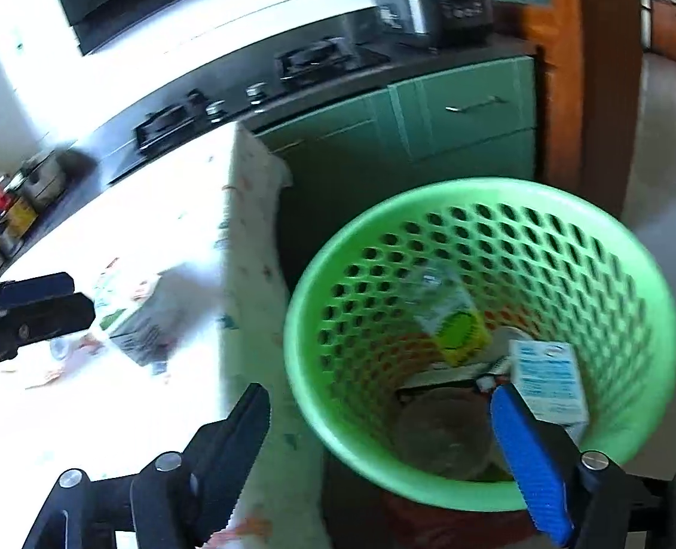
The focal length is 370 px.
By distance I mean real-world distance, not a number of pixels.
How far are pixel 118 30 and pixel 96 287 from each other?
3.512 feet

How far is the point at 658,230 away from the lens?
3.514 feet

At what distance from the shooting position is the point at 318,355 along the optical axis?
249 millimetres

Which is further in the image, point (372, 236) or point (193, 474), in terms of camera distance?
point (372, 236)

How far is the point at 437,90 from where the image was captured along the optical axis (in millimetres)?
749

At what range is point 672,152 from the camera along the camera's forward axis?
54.19 inches

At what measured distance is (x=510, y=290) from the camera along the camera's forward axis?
359 millimetres

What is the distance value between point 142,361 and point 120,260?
4.24 inches

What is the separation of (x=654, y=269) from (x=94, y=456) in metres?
0.423

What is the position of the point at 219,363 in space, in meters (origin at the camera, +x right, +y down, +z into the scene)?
(-0.079, 0.058, 0.230)

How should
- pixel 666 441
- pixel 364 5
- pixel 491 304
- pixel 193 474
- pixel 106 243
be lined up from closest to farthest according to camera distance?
1. pixel 193 474
2. pixel 491 304
3. pixel 106 243
4. pixel 666 441
5. pixel 364 5

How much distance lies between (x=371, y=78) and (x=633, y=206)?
129.6 centimetres

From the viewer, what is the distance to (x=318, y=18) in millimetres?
1019

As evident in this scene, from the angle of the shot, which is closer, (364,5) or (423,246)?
(423,246)

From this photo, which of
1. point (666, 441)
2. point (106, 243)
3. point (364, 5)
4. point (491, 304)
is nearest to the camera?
point (491, 304)

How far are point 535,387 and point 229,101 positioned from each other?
96.9 cm

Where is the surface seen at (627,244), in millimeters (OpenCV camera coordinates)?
(213, -26, 211)

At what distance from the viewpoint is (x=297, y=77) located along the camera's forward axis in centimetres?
86.4

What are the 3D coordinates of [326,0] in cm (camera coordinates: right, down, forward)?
(-6.8, -91.4, 97.9)

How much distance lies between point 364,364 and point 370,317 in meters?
0.044

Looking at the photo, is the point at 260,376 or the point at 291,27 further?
the point at 291,27

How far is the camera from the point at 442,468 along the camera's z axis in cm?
28.5

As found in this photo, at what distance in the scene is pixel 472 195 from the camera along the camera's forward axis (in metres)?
0.312
